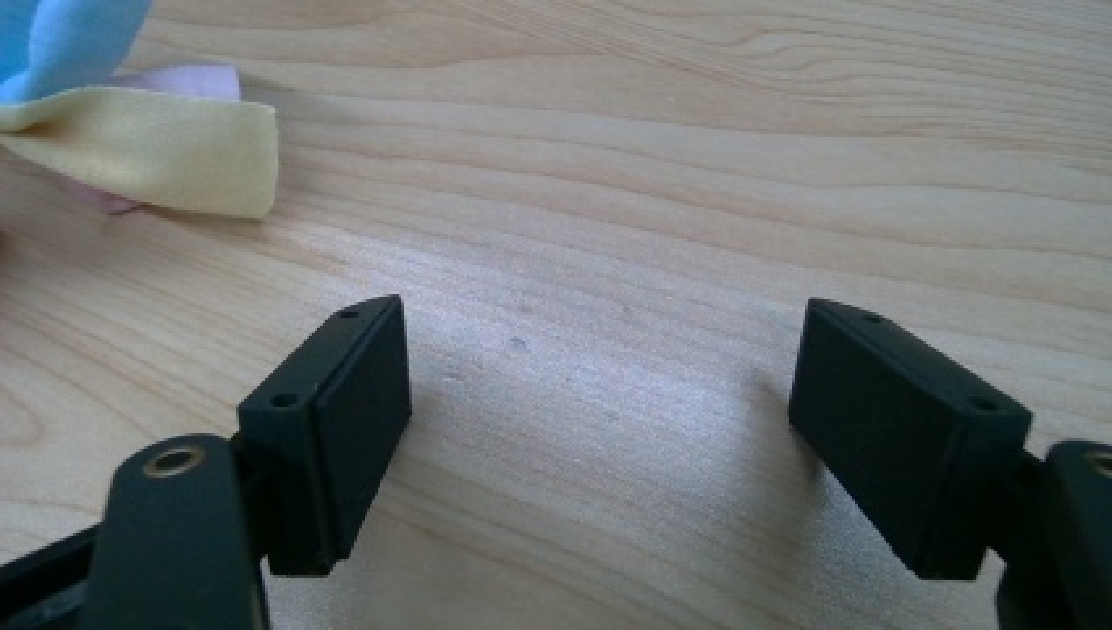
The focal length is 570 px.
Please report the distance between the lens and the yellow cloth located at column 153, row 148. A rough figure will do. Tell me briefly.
Roughly 10cm.
